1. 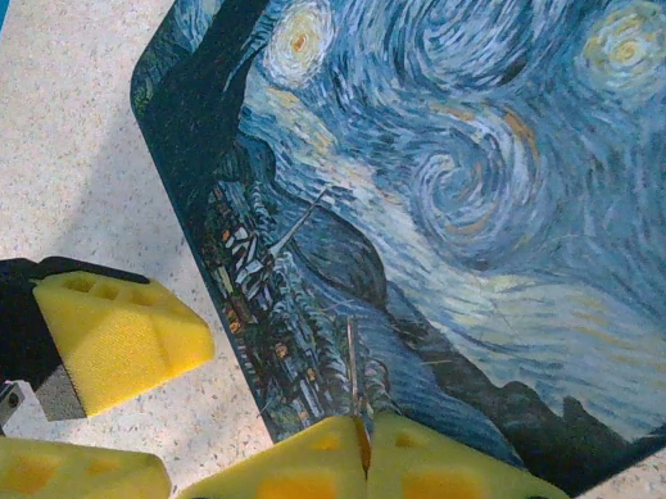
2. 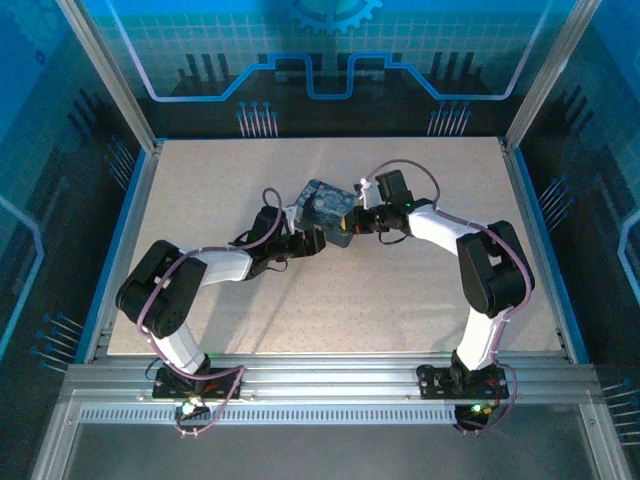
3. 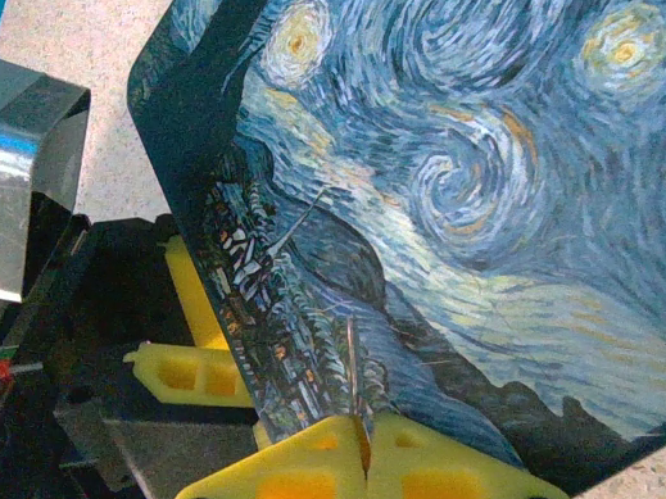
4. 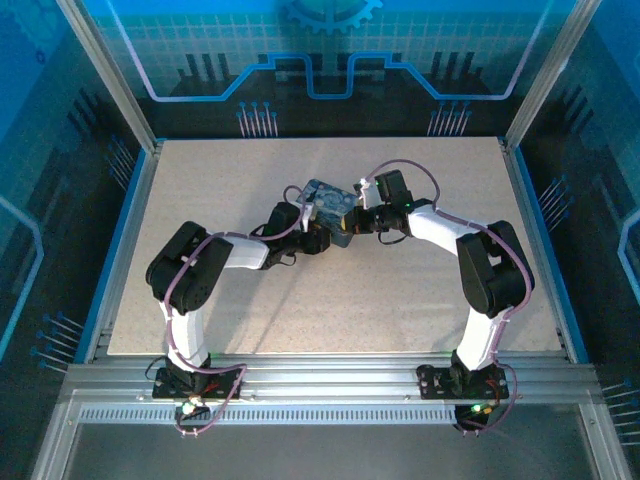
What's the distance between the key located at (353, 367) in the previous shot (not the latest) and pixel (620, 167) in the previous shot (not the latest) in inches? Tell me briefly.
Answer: About 2.4 inches apart.
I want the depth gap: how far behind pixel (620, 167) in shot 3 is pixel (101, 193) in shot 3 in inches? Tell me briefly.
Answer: It's 10.2 inches farther away.
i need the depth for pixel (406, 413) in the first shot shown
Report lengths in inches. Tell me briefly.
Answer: Estimated at 3.6 inches.
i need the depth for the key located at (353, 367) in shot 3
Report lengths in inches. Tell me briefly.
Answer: About 4.0 inches from the camera.
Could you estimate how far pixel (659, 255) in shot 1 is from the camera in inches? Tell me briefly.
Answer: Maybe 2.7 inches.
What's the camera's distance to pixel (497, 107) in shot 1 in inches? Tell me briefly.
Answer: It's about 3.5 inches away.
